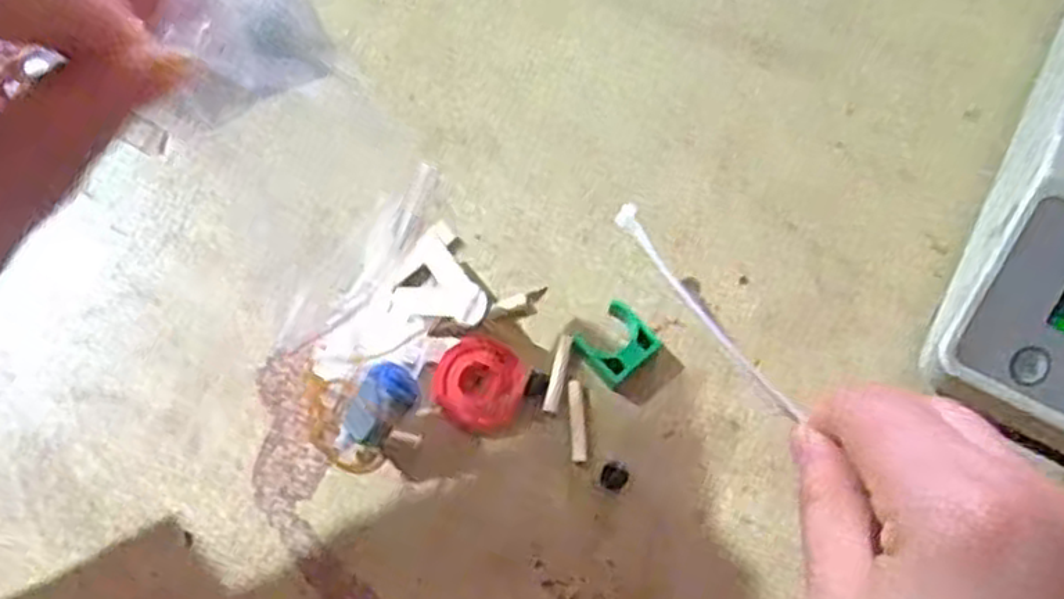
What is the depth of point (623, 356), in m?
0.337
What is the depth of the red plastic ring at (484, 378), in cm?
33.8
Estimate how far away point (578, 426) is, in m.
0.333
